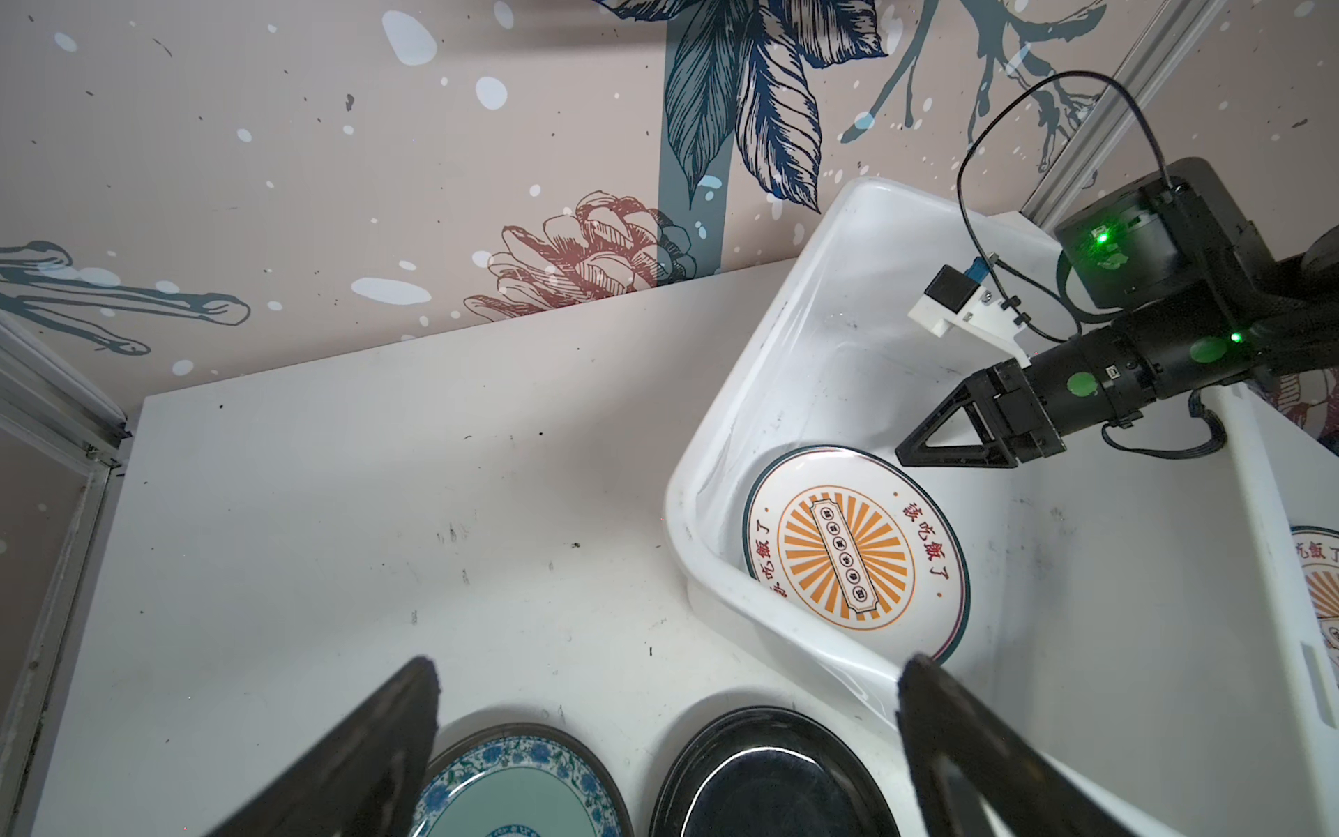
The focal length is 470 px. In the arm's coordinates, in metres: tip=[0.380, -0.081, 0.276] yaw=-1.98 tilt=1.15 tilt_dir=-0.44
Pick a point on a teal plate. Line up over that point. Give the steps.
Teal plate: pixel (518, 782)
Going straight down, the gripper lands at: (633, 777)
Offset right in the picture ~ -0.070 m
Offset up in the picture ~ -0.003 m
Picture right, in the arm's axes = (cos(yaw), sin(yaw)) = (cos(-1.98), sin(-1.98)) = (-0.398, -0.917)
Picture up, in the arm's axes = (-sin(yaw), cos(yaw)) = (0.917, -0.398)
Move = offset right * picture right + offset up * picture up = -0.070 * (-0.398, -0.917) + (-0.003) * (0.917, -0.398) = (0.025, 0.065) m
New position = tip + move = (0.380, -0.081) + (0.025, 0.065) = (0.405, -0.016) m
Length of the move = sqrt(0.025**2 + 0.065**2) = 0.070 m
Lined up before moving (within 0.02 m)? 0.070 >= 0.02, so no
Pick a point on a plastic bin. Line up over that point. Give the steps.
Plastic bin: pixel (1137, 649)
Going straight down, the gripper lands at: (633, 777)
Offset right in the picture ~ 0.308 m
Offset up in the picture ~ 0.053 m
Picture right, in the arm's axes = (cos(yaw), sin(yaw)) = (cos(-1.98), sin(-1.98)) = (-0.398, -0.917)
Picture up, in the arm's axes = (-sin(yaw), cos(yaw)) = (0.917, -0.398)
Move = offset right * picture right + offset up * picture up = 0.308 * (-0.398, -0.917) + 0.053 * (0.917, -0.398) = (-0.074, -0.304) m
New position = tip + move = (0.380, -0.081) + (-0.074, -0.304) = (0.306, -0.385) m
Length of the move = sqrt((-0.074)**2 + (-0.304)**2) = 0.313 m
Lined up before moving (within 0.02 m)? 0.313 >= 0.02, so no
